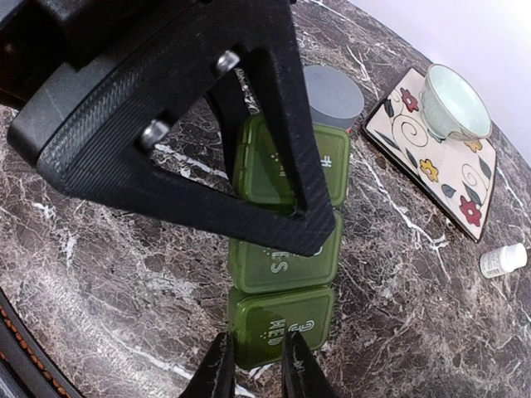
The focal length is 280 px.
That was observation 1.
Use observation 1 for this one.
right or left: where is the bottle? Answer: right
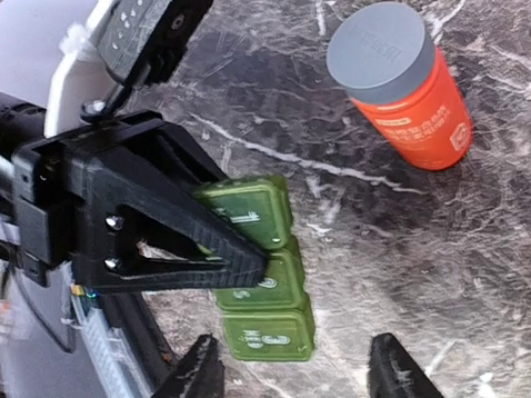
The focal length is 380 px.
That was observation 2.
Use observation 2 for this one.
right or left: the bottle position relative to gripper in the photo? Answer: right
